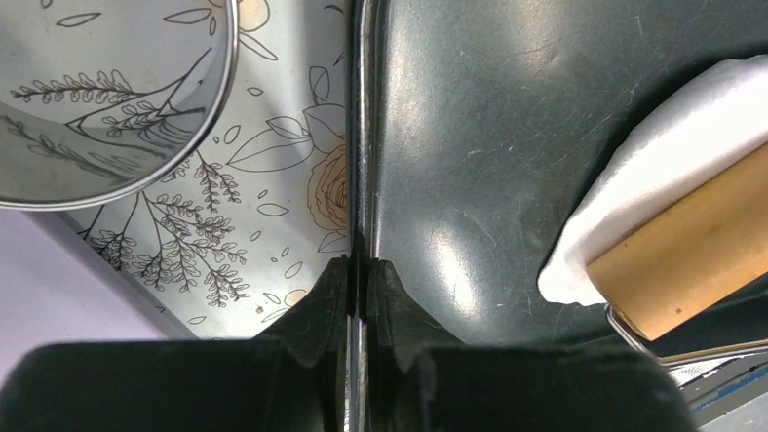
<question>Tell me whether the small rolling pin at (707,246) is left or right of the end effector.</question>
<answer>Right</answer>
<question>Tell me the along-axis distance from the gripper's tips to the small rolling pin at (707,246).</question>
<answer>1.5 centimetres</answer>
